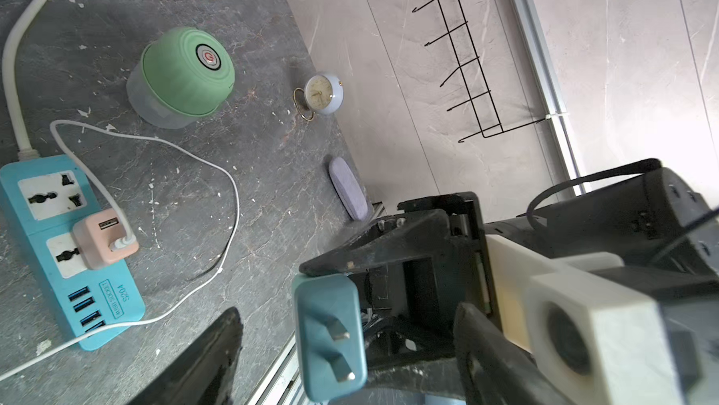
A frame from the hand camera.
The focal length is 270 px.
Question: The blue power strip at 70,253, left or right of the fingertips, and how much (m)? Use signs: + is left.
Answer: 0.238

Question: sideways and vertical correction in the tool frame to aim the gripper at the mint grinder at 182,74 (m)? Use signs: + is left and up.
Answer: 0.174, 0.045

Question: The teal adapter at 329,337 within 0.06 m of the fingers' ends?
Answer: Yes

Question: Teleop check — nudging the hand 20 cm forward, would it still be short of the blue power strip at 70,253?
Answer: No

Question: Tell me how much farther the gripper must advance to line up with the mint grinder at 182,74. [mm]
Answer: 230

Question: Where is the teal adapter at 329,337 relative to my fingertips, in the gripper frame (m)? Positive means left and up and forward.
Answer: 0.009, -0.029, 0.014

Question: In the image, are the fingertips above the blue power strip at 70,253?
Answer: No

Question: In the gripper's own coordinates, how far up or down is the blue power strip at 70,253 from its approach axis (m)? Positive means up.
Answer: -0.074

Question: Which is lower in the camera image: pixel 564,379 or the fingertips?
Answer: Pixel 564,379

